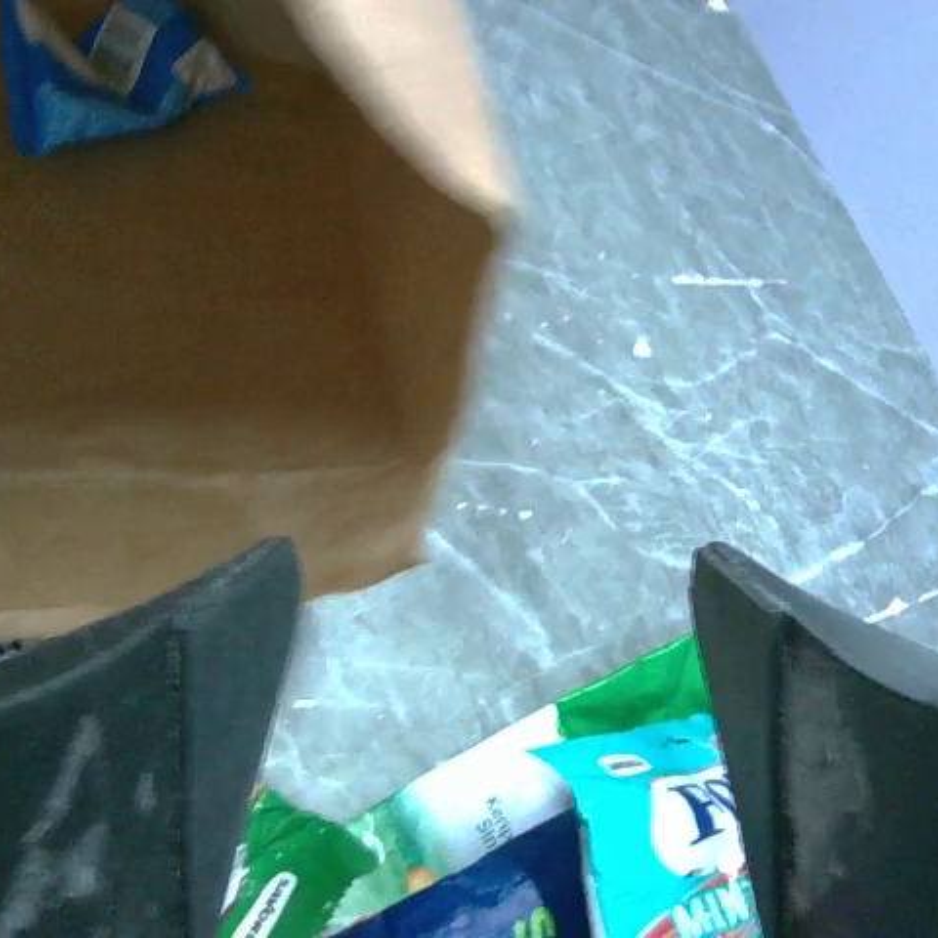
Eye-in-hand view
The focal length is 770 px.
Input: If we want the gripper farther from the small blue packet at (143, 67), do we nudge it right or left?
Output: Right
Input: Please determine whether the blue snack packet at (524, 890) exceeds 9 centimetres in straight-line distance from the gripper's fingertips.
Output: Yes
Input: depth check: moving the small blue packet at (143, 67) to the blue snack packet at (524, 890), does it go closer to the camera or farther from it?
Output: Closer
